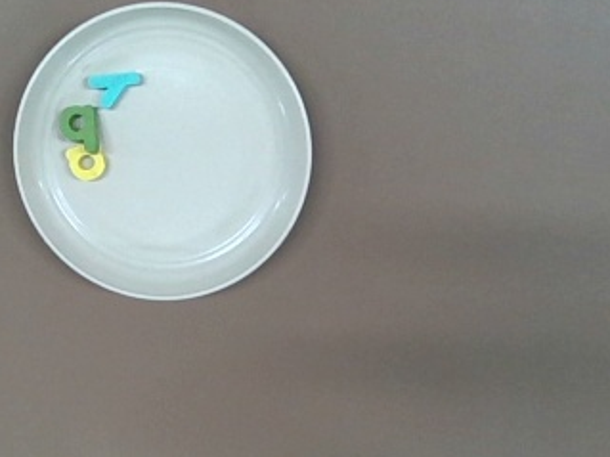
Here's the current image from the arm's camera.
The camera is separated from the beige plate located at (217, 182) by 51.6 centimeters.
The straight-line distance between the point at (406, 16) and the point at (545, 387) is 30.0 centimeters.
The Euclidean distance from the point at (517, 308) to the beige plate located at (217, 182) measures 24.3 centimeters.
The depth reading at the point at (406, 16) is 50.9 centimeters.
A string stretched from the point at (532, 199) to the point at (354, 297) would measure 14.2 centimeters.
